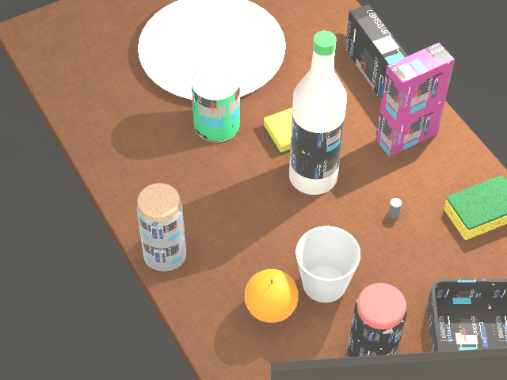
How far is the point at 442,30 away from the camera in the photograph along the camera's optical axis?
277.8 cm

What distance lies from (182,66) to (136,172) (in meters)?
0.23

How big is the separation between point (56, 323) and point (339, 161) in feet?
3.06

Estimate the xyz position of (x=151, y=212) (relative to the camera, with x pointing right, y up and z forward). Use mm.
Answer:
(-137, -30, 1413)

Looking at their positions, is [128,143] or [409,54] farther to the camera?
[409,54]

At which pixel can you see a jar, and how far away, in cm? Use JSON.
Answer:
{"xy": [377, 321], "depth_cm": 131.0}

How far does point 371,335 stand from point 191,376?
36.30 inches

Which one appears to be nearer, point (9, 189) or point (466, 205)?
point (466, 205)

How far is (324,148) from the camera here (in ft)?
4.98

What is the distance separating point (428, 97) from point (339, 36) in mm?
284

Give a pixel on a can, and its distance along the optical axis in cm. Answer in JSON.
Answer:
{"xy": [216, 102], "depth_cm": 158.7}

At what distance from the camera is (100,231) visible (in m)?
2.40

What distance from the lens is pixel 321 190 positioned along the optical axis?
1602mm

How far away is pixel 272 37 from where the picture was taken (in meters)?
1.79

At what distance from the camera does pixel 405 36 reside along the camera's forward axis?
276.4 cm

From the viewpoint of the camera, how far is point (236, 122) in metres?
1.65

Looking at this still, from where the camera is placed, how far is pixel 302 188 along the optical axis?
1604 millimetres

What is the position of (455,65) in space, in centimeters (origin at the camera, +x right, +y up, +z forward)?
(52.0, 32.2, 270.5)

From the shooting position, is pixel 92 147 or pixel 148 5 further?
pixel 148 5
